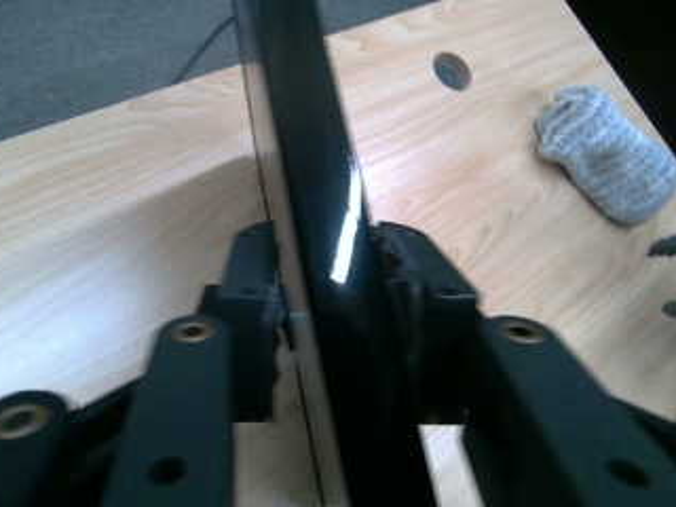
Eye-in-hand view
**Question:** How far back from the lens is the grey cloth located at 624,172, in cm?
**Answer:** 46.5 cm

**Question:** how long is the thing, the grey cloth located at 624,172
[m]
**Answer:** 0.154 m

